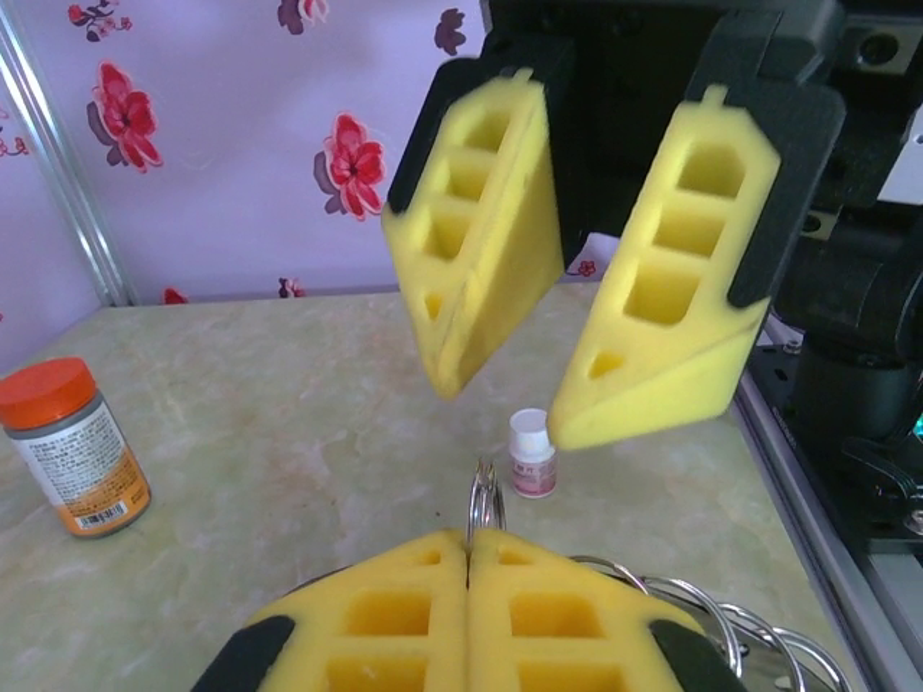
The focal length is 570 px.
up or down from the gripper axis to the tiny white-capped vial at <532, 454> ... down
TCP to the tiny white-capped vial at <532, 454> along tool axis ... 19 cm
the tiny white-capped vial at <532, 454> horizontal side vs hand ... right
